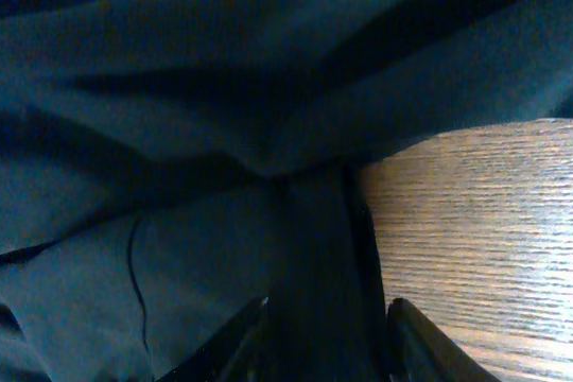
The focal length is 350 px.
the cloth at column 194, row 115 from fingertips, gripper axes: 4 cm to the left; 5 cm up; 4 cm forward
